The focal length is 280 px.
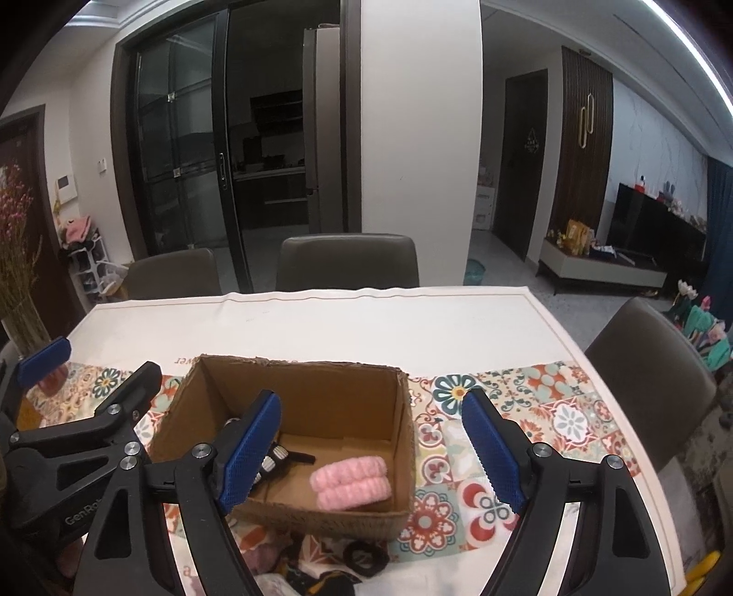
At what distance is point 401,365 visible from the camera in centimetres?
49.0

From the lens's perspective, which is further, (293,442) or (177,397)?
(293,442)

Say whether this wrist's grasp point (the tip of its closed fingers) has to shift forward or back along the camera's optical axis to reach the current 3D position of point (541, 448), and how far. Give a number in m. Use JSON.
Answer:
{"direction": "back", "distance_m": 0.052}

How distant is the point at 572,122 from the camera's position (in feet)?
4.965

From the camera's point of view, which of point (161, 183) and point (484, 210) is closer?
point (161, 183)

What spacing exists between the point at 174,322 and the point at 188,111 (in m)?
1.372

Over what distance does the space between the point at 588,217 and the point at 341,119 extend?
7.952 ft

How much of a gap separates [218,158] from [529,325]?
5.323 feet

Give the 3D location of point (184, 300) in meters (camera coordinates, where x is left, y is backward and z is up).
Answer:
(0.526, -0.676, 0.046)

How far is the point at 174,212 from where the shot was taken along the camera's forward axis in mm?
1398

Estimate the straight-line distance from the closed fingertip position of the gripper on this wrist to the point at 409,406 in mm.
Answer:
122

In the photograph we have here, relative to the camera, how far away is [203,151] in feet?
3.935

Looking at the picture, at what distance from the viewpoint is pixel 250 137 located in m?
2.893

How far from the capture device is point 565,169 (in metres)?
1.797

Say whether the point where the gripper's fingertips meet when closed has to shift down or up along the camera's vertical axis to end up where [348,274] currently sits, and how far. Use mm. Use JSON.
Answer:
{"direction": "up", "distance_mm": 143}

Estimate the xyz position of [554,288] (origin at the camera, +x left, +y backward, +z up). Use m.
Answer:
(-1.666, -2.173, 0.254)

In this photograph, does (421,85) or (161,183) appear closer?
(421,85)

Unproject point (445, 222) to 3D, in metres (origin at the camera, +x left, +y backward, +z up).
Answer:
(-0.396, -1.407, 0.496)

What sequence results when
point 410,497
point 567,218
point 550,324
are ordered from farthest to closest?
point 567,218
point 550,324
point 410,497

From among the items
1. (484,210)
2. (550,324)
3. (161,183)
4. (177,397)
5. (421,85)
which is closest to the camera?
(177,397)

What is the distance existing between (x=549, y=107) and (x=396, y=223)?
212.6cm

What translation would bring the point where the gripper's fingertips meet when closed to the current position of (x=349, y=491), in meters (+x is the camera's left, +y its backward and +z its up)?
(0.023, -0.115, -0.139)

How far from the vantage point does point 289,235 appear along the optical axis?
10.161ft

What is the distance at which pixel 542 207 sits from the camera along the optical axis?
2210mm

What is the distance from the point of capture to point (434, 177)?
1263 mm

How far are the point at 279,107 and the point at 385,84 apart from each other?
244.1cm

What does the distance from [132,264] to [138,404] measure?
88.8 centimetres
